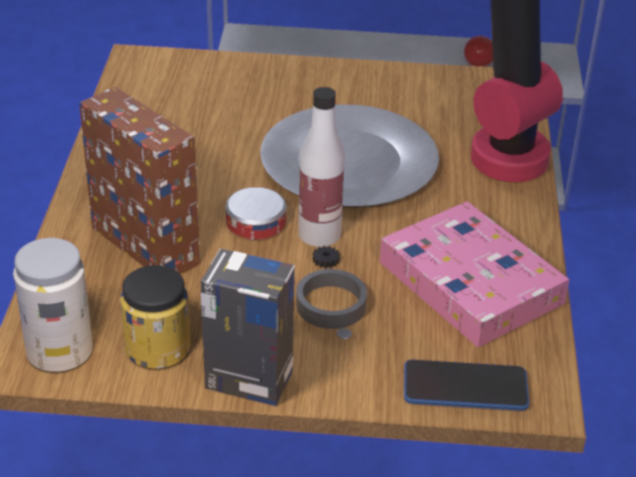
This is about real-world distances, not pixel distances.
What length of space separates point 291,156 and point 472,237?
1.126ft

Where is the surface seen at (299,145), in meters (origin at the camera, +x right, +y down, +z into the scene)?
(-0.028, -0.142, 1.974)

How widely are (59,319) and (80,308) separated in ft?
0.10

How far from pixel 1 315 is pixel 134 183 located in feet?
4.48

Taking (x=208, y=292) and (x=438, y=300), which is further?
(x=438, y=300)

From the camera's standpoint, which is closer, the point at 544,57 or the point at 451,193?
the point at 451,193

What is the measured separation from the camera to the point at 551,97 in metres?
1.87

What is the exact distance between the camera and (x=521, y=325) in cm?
166.9

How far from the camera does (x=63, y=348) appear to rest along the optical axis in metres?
1.55

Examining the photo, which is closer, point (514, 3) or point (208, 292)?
point (208, 292)

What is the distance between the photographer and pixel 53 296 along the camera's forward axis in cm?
150.1

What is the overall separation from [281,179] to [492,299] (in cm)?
40.4

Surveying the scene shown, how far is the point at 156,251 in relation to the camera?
5.574 feet

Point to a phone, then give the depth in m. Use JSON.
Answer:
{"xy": [465, 385], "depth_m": 1.571}

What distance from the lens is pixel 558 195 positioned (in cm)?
330.8

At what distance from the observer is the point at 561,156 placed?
3477 mm

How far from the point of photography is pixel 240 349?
59.22 inches

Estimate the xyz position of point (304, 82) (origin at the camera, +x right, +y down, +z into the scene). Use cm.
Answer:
(-2.2, -25.7, 212.7)
